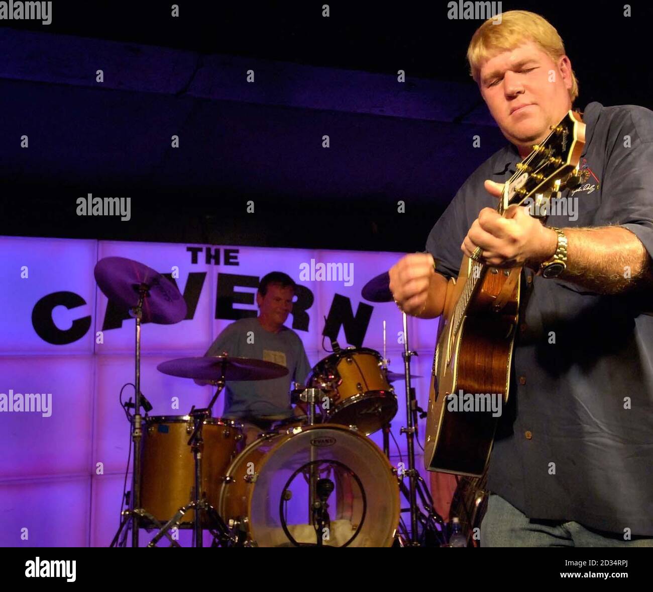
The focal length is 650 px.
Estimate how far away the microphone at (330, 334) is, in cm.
527.3
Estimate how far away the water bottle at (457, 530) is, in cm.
486.7
